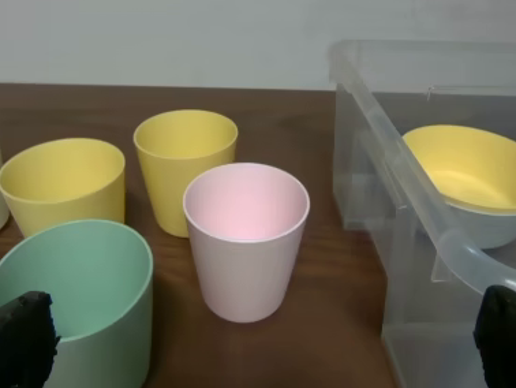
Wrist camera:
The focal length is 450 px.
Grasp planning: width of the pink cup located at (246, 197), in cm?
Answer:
6.5 centimeters
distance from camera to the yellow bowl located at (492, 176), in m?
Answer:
0.377 meters
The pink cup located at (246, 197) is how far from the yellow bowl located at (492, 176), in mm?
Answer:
221 millimeters
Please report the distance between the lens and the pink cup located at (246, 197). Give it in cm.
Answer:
30.4 centimeters
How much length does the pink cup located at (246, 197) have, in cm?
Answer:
9.9 centimeters
